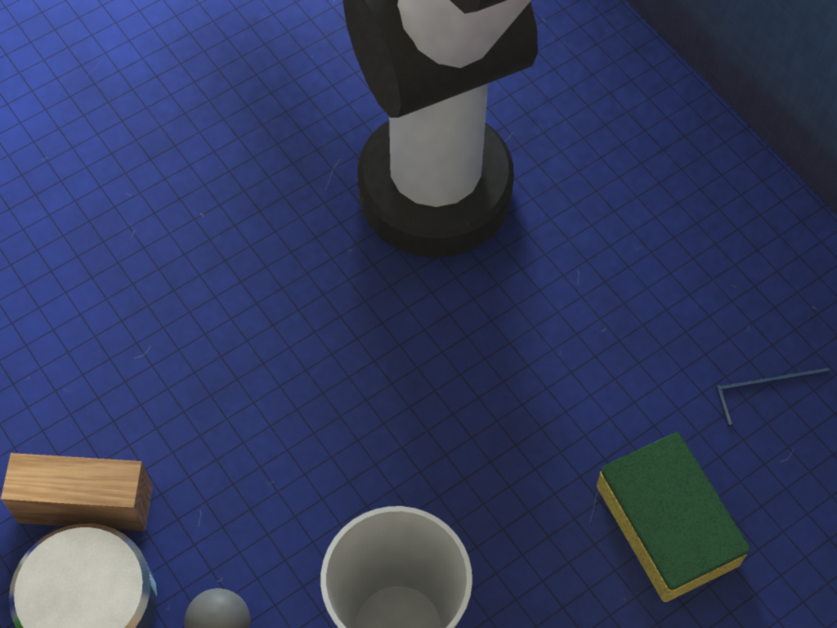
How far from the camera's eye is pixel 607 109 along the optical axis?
107.5cm

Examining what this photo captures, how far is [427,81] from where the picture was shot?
842 mm

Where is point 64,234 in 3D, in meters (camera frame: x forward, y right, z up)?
(1.022, -0.252, 0.057)

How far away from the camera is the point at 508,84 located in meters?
1.085

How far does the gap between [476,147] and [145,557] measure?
34.1cm

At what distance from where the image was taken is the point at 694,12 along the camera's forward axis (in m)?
1.125

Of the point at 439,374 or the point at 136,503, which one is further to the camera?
the point at 439,374

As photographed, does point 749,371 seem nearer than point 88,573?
No

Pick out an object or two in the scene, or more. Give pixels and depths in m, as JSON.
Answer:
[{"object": "block", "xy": [77, 491], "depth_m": 0.885}, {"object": "sponge", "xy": [672, 516], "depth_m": 0.891}]

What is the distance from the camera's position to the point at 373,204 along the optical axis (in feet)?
3.264

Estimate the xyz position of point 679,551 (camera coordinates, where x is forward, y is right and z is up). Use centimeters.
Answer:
(88.1, 16.0, -14.6)

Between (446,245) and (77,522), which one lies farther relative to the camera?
(446,245)

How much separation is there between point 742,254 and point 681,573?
10.04 inches

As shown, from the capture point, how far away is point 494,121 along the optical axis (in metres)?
1.069

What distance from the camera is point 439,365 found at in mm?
975

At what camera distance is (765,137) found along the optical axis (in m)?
1.133

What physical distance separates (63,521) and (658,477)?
37.8 centimetres

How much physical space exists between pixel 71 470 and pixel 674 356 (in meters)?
0.405
